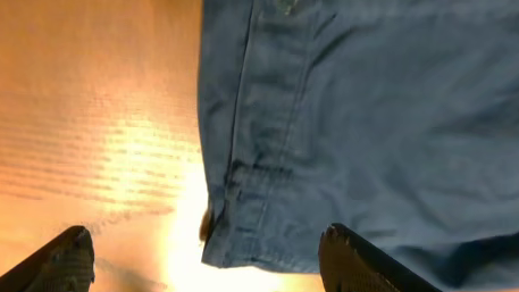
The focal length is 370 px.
required lateral move for the navy fabric at pixel (384,60)	right
the navy fabric at pixel (384,60) ahead of fingertips along the gripper's axis	6.4 inches
